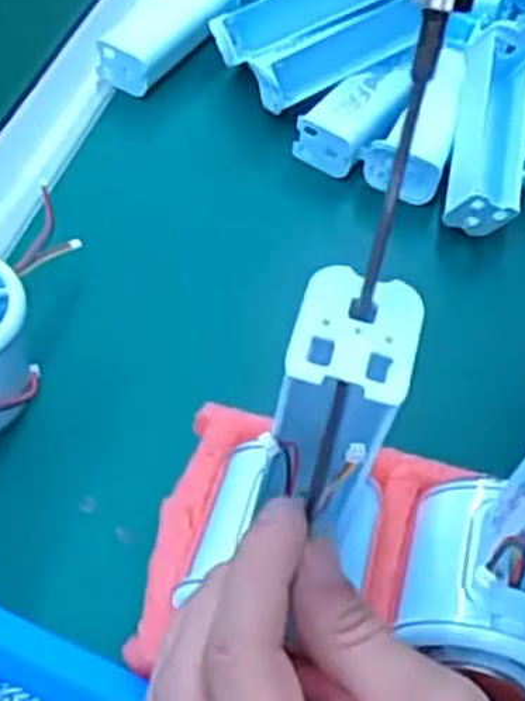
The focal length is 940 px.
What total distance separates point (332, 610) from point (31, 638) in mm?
114

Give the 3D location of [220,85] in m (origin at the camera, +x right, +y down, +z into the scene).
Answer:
(-0.024, -0.150, 0.529)

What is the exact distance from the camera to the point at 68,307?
0.406m

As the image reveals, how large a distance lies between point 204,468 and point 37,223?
0.178 m

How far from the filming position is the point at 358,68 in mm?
492

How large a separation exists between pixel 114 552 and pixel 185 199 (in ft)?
0.677

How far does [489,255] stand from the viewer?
1.541ft

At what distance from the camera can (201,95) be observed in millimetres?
522

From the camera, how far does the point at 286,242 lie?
0.476 metres

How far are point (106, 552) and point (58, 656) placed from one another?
0.052 metres

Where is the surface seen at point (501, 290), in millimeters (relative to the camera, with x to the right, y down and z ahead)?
(119, -30, 473)

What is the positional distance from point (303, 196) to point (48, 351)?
0.565 feet

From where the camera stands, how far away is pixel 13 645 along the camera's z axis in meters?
0.292

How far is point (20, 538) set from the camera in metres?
0.333

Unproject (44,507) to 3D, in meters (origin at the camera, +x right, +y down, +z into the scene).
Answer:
(-0.081, 0.058, 0.344)

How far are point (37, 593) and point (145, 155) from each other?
0.249m

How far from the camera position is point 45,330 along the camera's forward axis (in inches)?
15.44

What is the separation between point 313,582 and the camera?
0.756 feet
